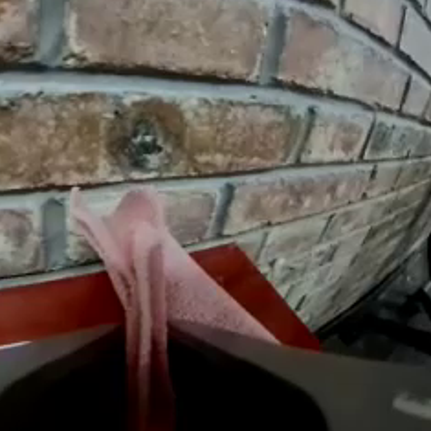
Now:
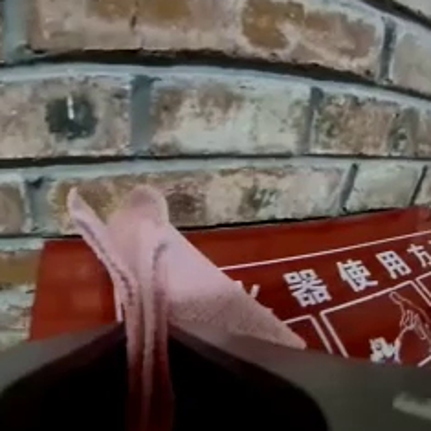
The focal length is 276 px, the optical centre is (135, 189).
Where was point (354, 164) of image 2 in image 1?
[51, 199]
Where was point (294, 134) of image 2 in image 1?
out of view
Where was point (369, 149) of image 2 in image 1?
[70, 176]
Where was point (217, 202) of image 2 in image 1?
out of view
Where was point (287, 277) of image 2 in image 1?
out of view
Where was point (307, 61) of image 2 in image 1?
out of view
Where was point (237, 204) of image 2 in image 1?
out of view
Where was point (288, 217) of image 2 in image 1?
out of view
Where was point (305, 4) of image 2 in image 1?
out of view
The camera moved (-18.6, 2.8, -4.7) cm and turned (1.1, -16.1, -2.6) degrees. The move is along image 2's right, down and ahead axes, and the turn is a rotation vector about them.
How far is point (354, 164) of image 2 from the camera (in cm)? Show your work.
Match in image 1: (51, 199)
Lens distortion: too large to triangulate
Depth by eye ≈ 19.3 cm
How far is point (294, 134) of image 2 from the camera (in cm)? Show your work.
Match in image 1: out of view, so can't triangulate
Depth by eye ≈ 17.5 cm
